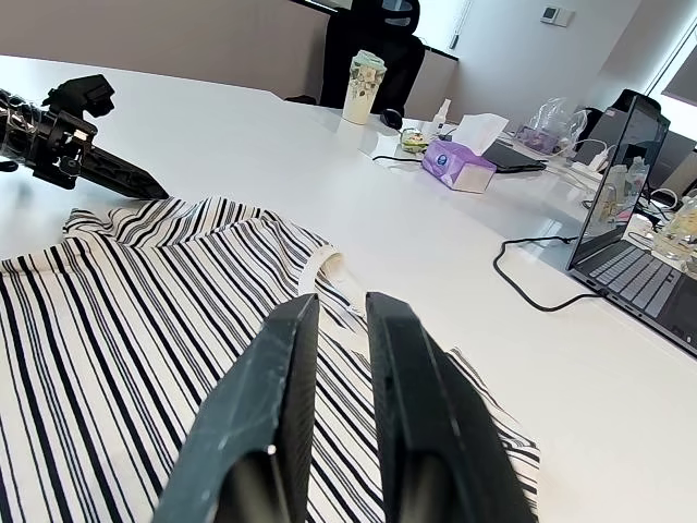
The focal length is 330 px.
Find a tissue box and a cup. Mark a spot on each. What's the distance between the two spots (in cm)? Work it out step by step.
Tissue box: pixel (451, 162), depth ≈ 68.4 cm
Cup: pixel (366, 75), depth ≈ 81.3 cm
Difference in the image plane ≈ 30.9 cm
Depth difference = 81.3 - 68.4 = 12.9 cm
Total distance = √(difference in the image plane² + depth difference²) = √(30.9² + 12.9²) = 33.5 cm
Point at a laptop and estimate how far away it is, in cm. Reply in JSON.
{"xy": [649, 289], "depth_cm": 53.7}
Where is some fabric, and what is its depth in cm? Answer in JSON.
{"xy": [126, 318], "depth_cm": 23.3}
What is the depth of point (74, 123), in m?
0.277
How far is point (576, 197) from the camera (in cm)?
90.9
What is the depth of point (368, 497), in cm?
19.5
